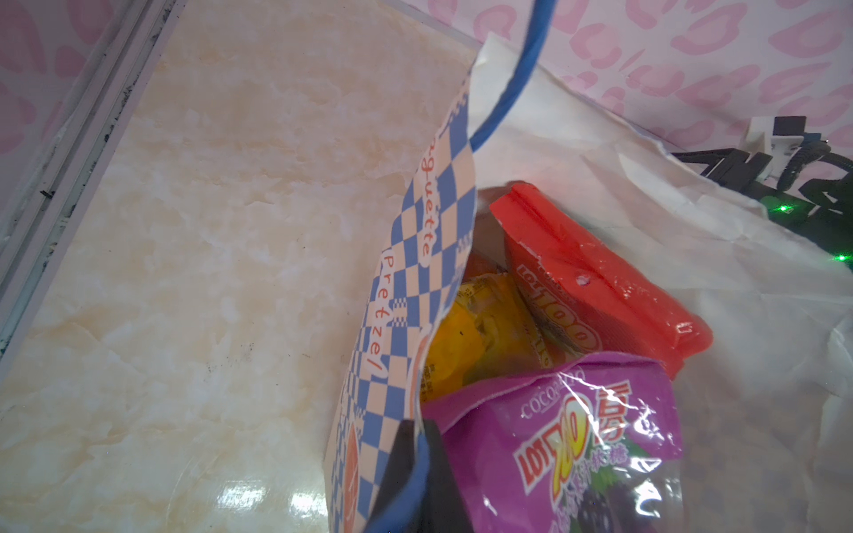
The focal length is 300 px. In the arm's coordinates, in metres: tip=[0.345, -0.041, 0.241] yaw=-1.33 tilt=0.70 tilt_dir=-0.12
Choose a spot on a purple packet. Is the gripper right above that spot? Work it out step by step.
Purple packet: at (564, 441)
Spot straight below the gripper: (350, 360)
Error right in the picture ≈ 0.073 m
Error up in the picture ≈ -0.014 m
Picture right, in the arm's axes = (cos(yaw), sin(yaw)) = (cos(-1.33), sin(-1.33)) = (0.238, -0.971)
Picture up, in the arm's axes = (-sin(yaw), cos(yaw)) = (0.971, 0.238)
Move = error right × picture right + error up × picture up = 0.073 × (0.238, -0.971) + (-0.014) × (0.971, 0.238) = (0.004, -0.074) m
Goal = tip + move = (0.345, -0.041) + (0.004, -0.074) = (0.349, -0.115) m
Length of the move = √(0.004² + (-0.074)²) = 0.074 m
Lined up (within 0.02 m)? 0.074 ≥ 0.02, so no
